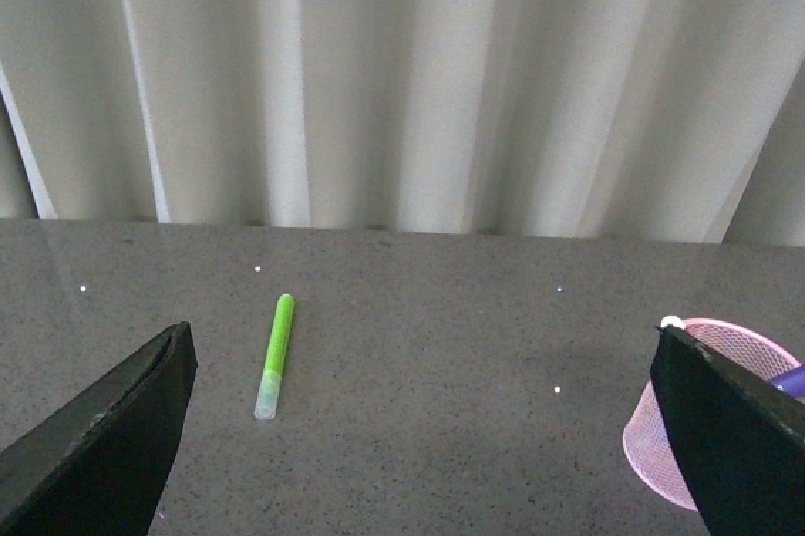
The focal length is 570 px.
How far should the end effector advance along its axis to be level with the lime-green marker at <275, 354>?
approx. 0.275 metres
Measure the gap from the fingertips to the pink cup at <687, 411>.
approx. 0.045 metres
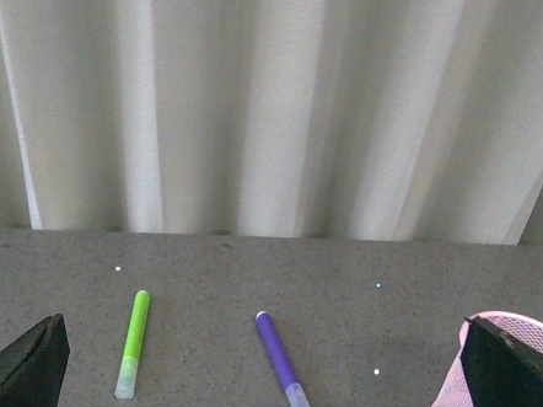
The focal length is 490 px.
How far should the end effector advance along its axis to be level with the purple pen at <284, 368>?
approx. 0.255 metres
